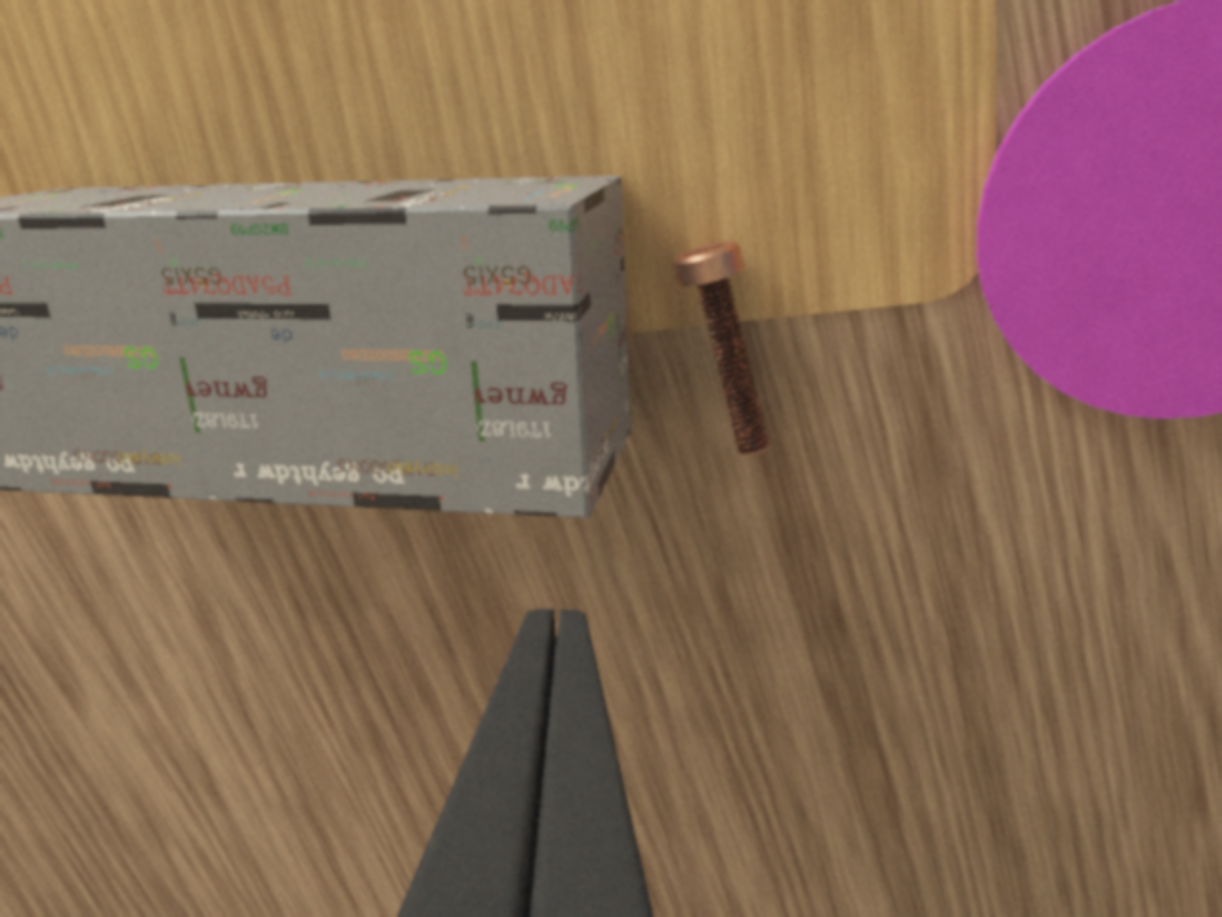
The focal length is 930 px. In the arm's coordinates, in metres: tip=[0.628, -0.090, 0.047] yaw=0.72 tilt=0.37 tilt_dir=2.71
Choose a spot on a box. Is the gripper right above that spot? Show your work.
Box: at (317, 342)
Spot straight below the gripper: (659, 397)
Error right in the image ≈ -0.063 m
Error up in the image ≈ 0.024 m
Image right, in the arm's axes = (cos(yaw), sin(yaw)) = (cos(0.72), sin(0.72)) = (0.752, 0.659)
Image up, in the arm's axes = (-sin(yaw), cos(yaw)) = (-0.659, 0.752)
Move = error right * image right + error up * image up = -0.063 * (0.752, 0.659) + 0.024 * (-0.659, 0.752) = (-0.063, -0.023) m
Target = tip + move = (0.628, -0.090) + (-0.063, -0.023) = (0.565, -0.113) m
Length of the move = sqrt((-0.063)^2 + (-0.023)^2) = 0.067 m
Lined up (within 0.02 m)? 0.067 >= 0.02, so no
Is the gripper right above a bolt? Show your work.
Bolt: at (726, 337)
Spot straight below the gripper: (659, 397)
Error right in the image ≈ 0.016 m
Error up in the image ≈ 0.019 m
Image right, in the arm's axes = (cos(yaw), sin(yaw)) = (cos(0.72), sin(0.72)) = (0.752, 0.659)
Image up, in the arm's axes = (-sin(yaw), cos(yaw)) = (-0.659, 0.752)
Move = error right * image right + error up * image up = 0.016 * (0.752, 0.659) + 0.019 * (-0.659, 0.752) = (0.000, 0.025) m
Target = tip + move = (0.628, -0.090) + (0.000, 0.025) = (0.628, -0.065) m
Length of the move = sqrt(0.000^2 + 0.025^2) = 0.025 m
Lined up (within 0.02 m)? 0.025 >= 0.02, so no
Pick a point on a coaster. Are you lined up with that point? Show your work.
Coaster: at (1117, 220)
Spot straight below the gripper: (659, 397)
Error right in the image ≈ 0.095 m
Error up in the image ≈ 0.048 m
Image right, in the arm's axes = (cos(yaw), sin(yaw)) = (cos(0.72), sin(0.72)) = (0.752, 0.659)
Image up, in the arm's axes = (-sin(yaw), cos(yaw)) = (-0.659, 0.752)
Move = error right * image right + error up * image up = 0.095 * (0.752, 0.659) + 0.048 * (-0.659, 0.752) = (0.040, 0.099) m
Target = tip + move = (0.628, -0.090) + (0.040, 0.099) = (0.668, 0.009) m
Length of the move = sqrt(0.040^2 + 0.099^2) = 0.107 m
Lined up (within 0.02 m)? 0.107 >= 0.02, so no
